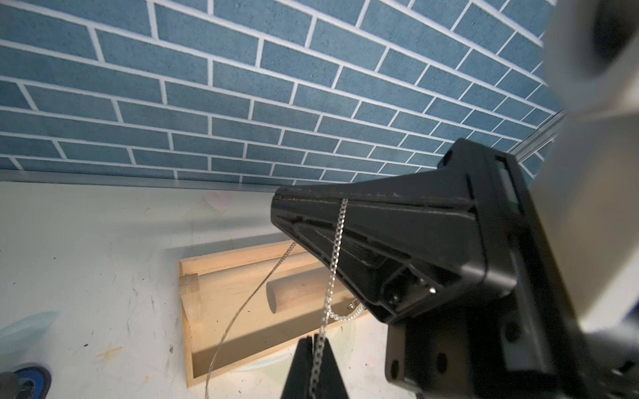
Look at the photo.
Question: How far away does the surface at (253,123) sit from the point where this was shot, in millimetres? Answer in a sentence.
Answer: Seen from the camera, the surface at (253,123) lies at a depth of 373 mm.

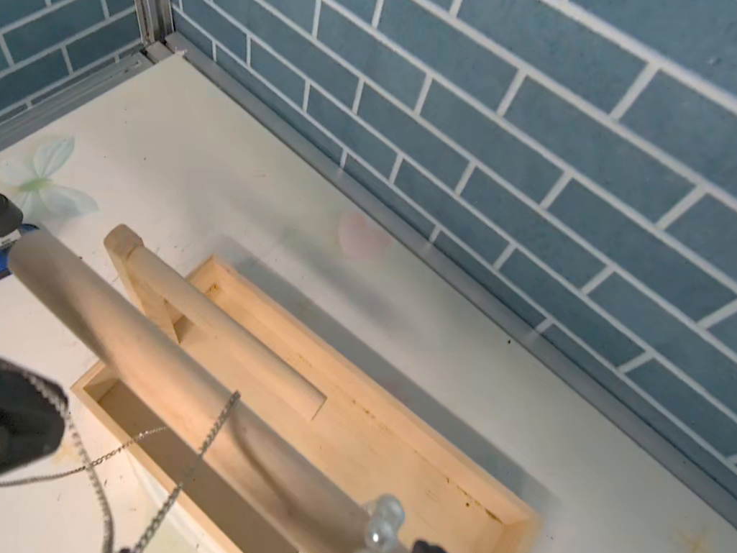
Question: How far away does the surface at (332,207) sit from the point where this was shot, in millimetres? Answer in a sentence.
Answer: Seen from the camera, the surface at (332,207) lies at a depth of 491 mm.

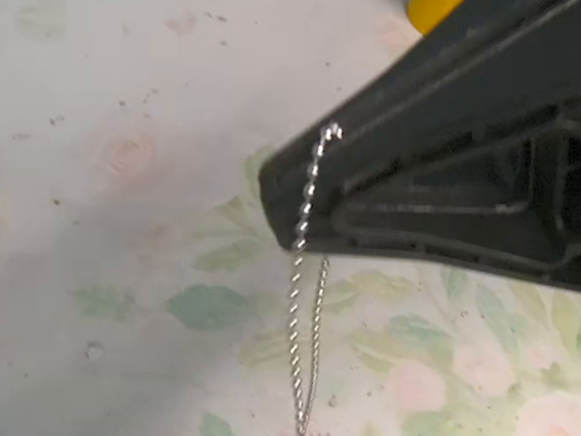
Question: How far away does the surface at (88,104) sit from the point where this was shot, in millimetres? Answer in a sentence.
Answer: Seen from the camera, the surface at (88,104) lies at a depth of 476 mm.

